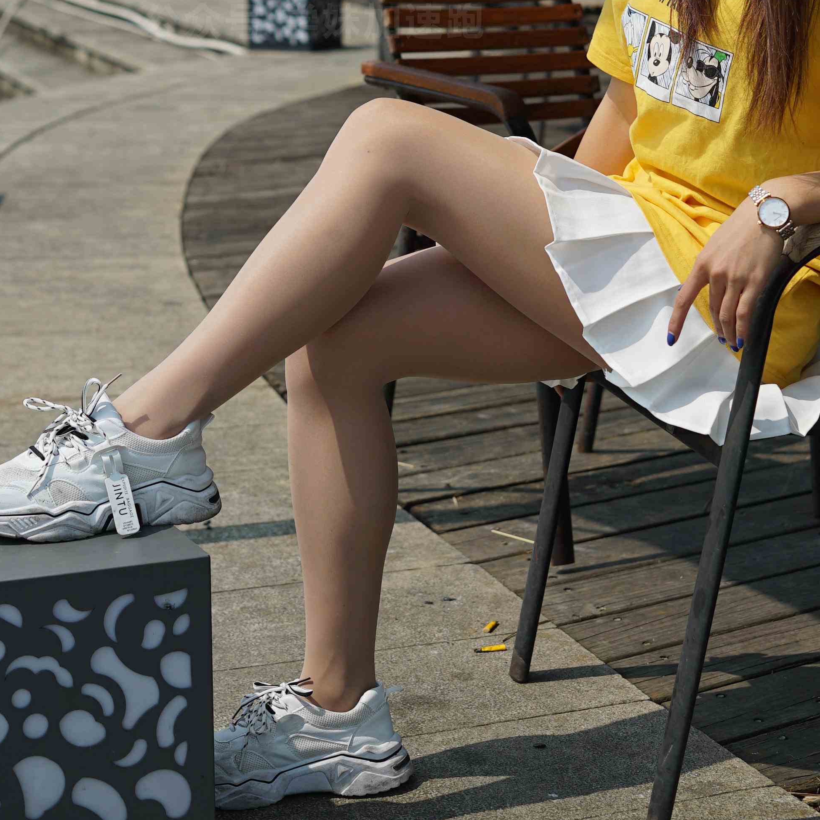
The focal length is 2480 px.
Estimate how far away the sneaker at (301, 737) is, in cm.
259.0
